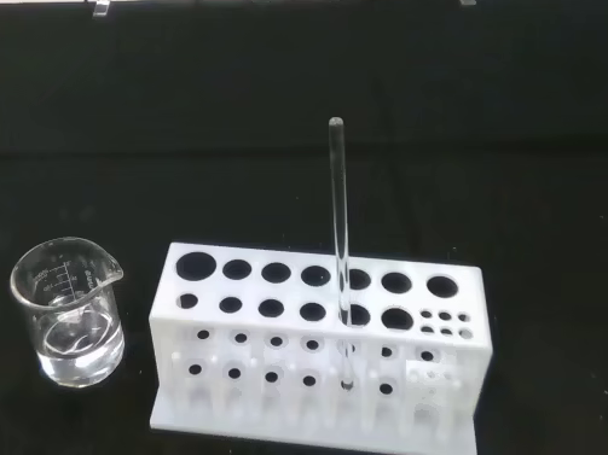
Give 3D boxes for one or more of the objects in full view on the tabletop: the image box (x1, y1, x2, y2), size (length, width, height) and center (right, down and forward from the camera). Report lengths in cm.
- glass beaker: [10, 238, 125, 387], [7.0, 6.9, 9.6], [-17.4, 6.6, 55.0] cm

